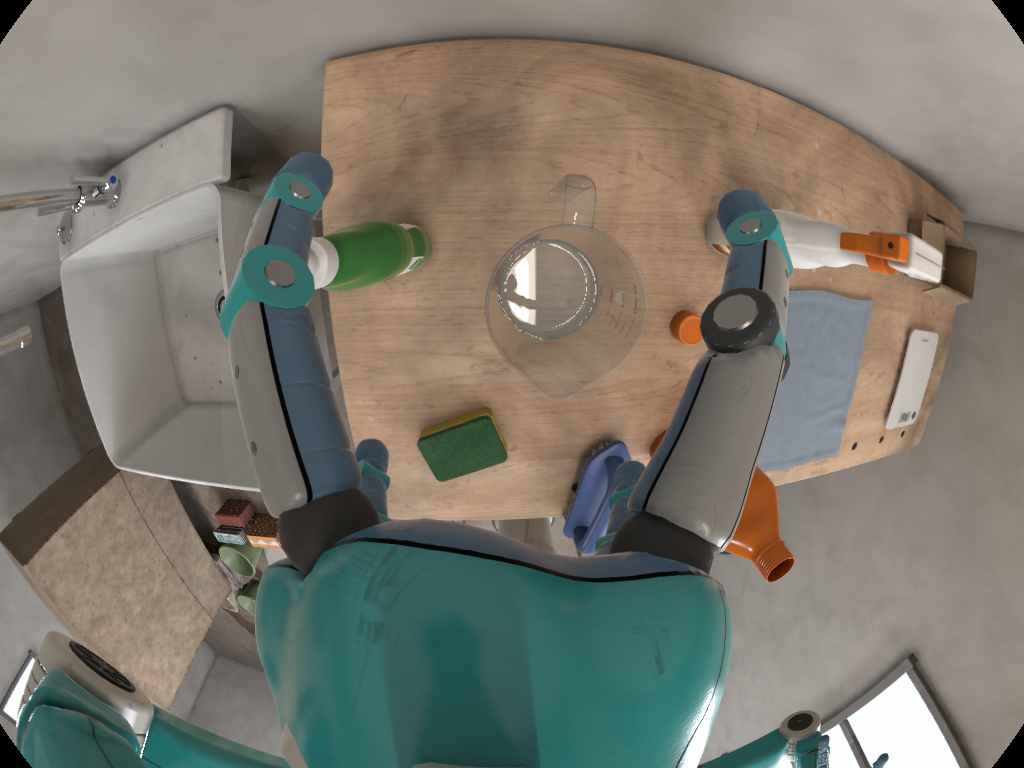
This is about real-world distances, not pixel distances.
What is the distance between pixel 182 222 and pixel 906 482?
6.291ft

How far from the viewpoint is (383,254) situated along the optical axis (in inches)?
9.02

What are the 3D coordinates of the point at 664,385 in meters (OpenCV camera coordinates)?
(0.192, 0.002, 0.441)

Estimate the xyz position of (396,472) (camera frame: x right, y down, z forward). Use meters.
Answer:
(-0.155, 0.119, 0.472)

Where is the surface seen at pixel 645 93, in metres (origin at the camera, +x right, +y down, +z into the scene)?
(0.150, -0.327, 0.308)

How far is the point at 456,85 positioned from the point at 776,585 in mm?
1963

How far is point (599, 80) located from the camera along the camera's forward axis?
0.994ft

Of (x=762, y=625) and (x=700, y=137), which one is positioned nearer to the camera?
(x=700, y=137)

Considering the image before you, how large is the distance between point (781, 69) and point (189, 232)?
107.4 cm

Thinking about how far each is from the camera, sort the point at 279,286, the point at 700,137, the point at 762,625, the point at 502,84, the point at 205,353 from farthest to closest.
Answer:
the point at 762,625
the point at 205,353
the point at 700,137
the point at 502,84
the point at 279,286

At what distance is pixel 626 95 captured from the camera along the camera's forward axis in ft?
1.02

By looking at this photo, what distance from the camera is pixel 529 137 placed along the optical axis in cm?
32.9

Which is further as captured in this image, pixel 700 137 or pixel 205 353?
pixel 205 353

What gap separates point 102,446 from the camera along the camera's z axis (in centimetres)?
109.2

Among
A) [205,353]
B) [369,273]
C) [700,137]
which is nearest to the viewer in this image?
[369,273]

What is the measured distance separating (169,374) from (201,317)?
8.21 inches

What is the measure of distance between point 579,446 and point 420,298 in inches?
10.51

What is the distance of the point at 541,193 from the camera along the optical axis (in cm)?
35.3

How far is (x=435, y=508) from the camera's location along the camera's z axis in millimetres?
497

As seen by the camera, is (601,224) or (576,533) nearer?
(601,224)

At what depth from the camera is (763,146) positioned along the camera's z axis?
0.33m

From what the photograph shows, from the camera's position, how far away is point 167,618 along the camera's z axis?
1.00 meters

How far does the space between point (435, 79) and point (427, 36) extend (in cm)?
5.8
